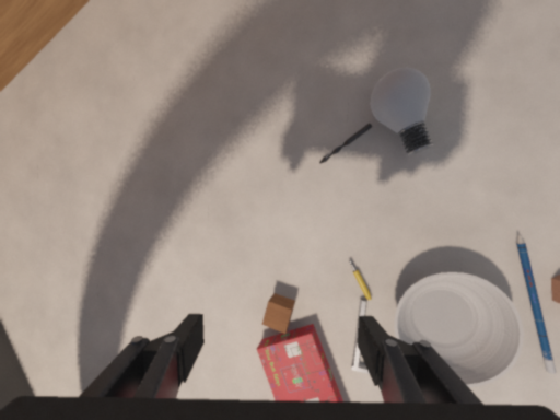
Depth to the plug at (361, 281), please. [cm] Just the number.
28.5
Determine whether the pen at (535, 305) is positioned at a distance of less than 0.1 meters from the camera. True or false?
false
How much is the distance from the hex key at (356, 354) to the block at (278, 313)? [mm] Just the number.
102
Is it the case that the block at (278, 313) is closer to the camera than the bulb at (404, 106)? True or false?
false
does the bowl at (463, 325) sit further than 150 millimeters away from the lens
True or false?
true
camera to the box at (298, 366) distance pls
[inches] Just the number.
11.1
